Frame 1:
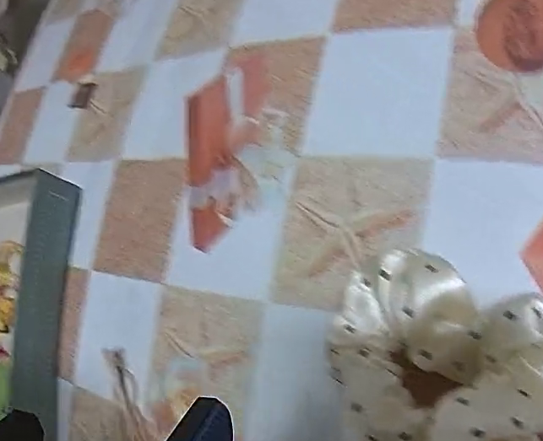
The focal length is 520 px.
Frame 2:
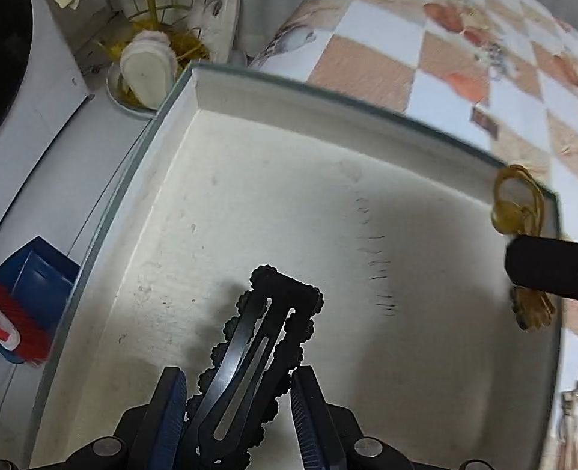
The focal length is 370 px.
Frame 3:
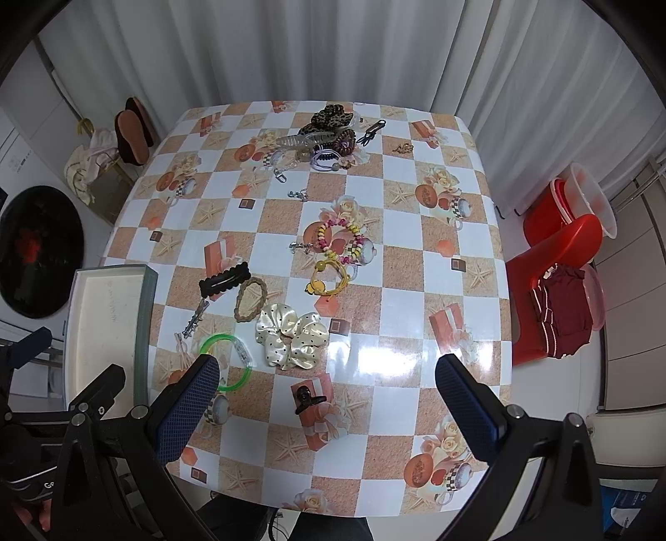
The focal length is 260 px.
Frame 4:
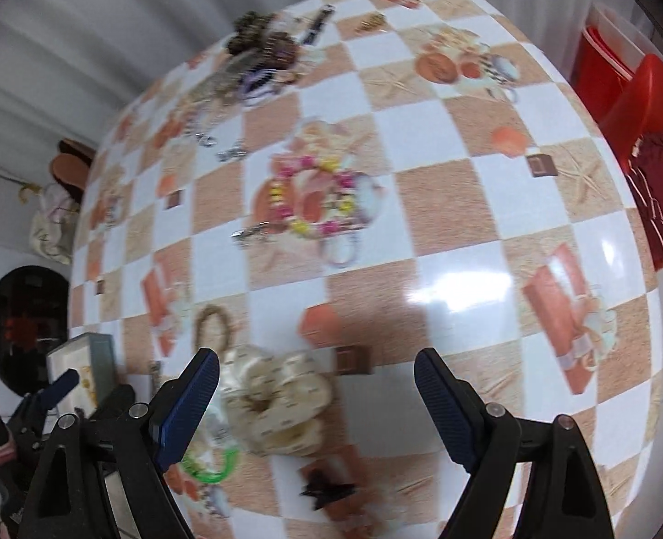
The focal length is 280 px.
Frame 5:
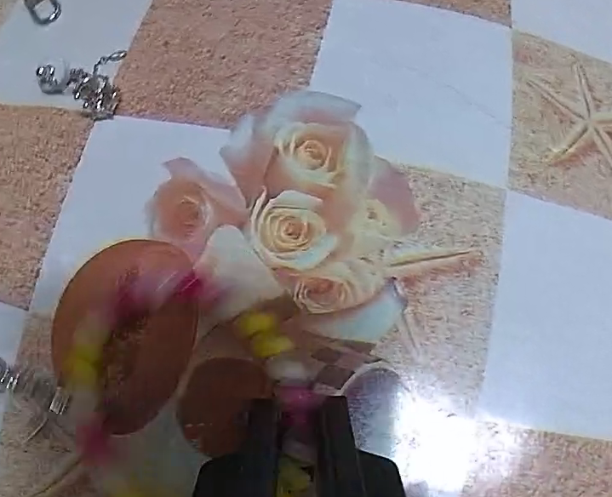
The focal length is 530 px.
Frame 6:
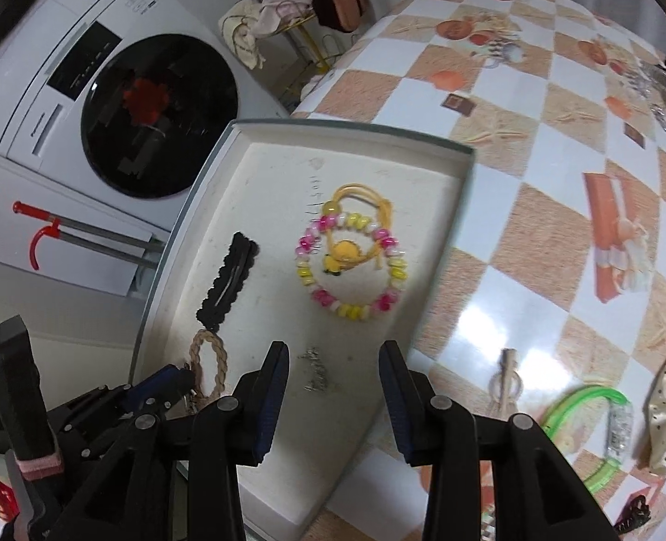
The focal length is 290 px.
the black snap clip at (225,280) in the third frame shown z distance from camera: 36 centimetres
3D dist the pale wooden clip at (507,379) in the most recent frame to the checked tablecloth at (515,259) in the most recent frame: 7 centimetres
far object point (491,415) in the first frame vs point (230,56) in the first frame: point (230,56) in the first frame
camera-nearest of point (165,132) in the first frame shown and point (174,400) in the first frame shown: point (174,400) in the first frame shown
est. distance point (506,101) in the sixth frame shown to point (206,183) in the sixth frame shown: 27 centimetres
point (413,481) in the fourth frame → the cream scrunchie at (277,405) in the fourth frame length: 11 centimetres
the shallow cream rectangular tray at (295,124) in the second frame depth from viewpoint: 20 centimetres
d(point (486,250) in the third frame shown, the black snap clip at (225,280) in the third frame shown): 42 centimetres
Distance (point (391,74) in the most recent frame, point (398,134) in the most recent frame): 11 centimetres
